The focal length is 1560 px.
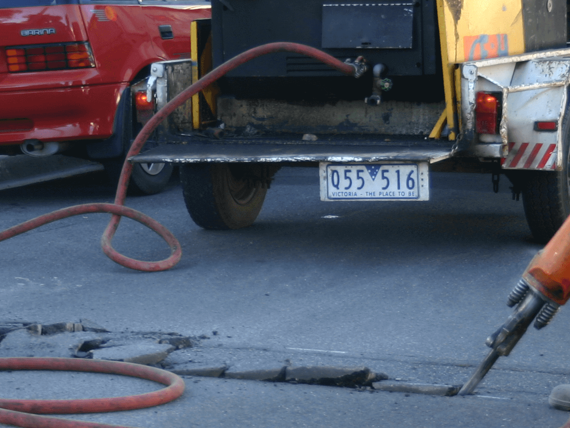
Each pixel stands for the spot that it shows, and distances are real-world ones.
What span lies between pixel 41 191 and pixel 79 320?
12.8 feet

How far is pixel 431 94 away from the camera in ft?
25.1

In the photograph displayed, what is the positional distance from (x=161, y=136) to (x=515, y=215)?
2121 millimetres

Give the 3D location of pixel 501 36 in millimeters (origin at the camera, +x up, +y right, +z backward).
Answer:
(891, 1089, -7854)

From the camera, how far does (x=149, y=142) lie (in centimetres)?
805

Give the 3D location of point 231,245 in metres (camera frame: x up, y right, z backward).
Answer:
(-0.17, -0.27, -8.08)

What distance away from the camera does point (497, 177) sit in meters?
7.89

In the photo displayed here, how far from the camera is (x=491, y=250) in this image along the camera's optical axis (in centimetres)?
780

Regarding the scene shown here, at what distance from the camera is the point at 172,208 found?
9376 millimetres

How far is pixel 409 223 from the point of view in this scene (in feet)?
28.5

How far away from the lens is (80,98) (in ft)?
29.6

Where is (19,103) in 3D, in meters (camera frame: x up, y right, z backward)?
(0.63, -1.52, -8.99)

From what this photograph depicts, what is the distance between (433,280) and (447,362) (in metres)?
1.47

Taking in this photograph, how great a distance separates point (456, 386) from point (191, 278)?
2.21 m

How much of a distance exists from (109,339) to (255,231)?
8.42 feet

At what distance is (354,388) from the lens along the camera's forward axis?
5.34 m

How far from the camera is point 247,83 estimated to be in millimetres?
7997
